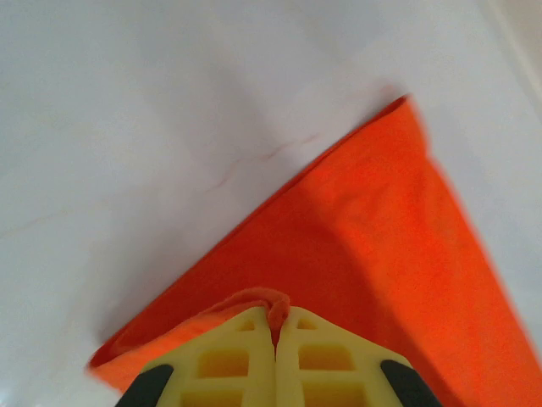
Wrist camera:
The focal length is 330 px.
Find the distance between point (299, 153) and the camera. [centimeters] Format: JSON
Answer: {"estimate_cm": 23.9}
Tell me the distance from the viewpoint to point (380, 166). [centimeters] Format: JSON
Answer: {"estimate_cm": 26.4}
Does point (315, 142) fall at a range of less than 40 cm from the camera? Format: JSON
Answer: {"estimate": true}
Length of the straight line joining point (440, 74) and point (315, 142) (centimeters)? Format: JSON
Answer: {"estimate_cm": 14.4}
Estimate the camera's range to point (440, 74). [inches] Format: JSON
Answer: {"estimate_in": 11.5}
